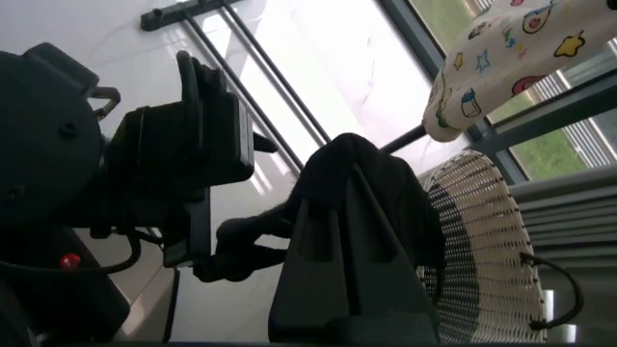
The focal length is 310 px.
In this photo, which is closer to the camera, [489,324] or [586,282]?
[489,324]

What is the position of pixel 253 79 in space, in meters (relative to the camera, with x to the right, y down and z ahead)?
(-0.176, -0.306, 1.025)

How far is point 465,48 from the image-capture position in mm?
459

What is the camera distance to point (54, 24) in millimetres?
851

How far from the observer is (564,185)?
39.59 inches

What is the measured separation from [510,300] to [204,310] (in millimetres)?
719

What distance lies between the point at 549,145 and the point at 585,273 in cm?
47.7

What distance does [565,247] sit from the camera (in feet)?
3.428

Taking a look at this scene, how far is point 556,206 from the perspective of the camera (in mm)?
1026

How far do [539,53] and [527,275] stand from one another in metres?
0.519

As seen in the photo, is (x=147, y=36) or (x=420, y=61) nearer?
(x=147, y=36)

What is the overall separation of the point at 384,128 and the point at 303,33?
1.528ft

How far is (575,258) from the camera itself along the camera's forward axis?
1.035 m

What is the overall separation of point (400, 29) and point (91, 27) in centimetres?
114.6

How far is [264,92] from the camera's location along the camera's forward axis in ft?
3.370

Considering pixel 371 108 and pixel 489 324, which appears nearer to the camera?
pixel 489 324

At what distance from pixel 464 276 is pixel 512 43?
2.015 ft

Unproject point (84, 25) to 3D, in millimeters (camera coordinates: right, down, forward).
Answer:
(-635, -419, 880)

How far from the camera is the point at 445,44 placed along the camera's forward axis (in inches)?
51.30

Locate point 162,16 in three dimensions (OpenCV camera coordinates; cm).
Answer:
(-44.0, -47.5, 94.5)

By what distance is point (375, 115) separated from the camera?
1.177 metres
